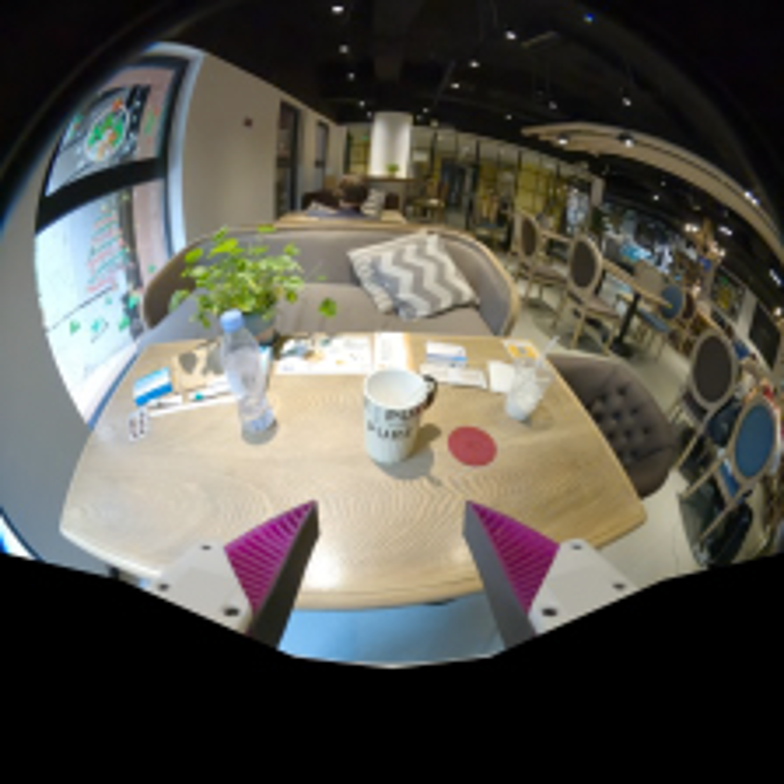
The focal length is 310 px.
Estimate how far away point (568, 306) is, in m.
3.318
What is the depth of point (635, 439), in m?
0.760
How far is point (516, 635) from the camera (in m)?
0.061
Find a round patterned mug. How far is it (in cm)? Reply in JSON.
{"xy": [397, 418], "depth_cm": 40.5}
